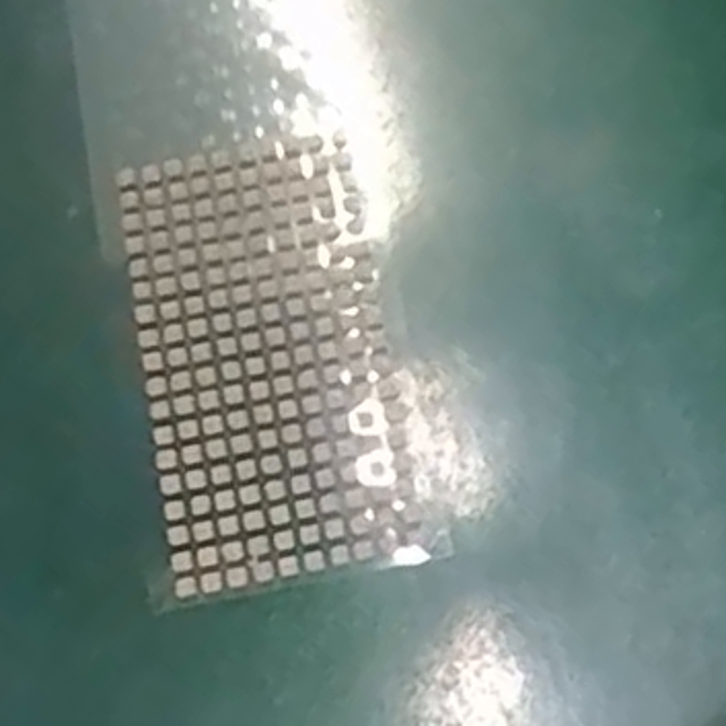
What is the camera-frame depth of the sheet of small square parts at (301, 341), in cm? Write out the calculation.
Edge pixels: (222, 146), (308, 573)
Actual size across the view ≈ 10.4 cm
Size in the image = √((308 - 222)² + (573 - 146)²) = 436 px
Focal length ≈ 1200 px
Distance = focal length · actual size / size in the image = 1200 · 10.4 / 436 = 28.6 cm
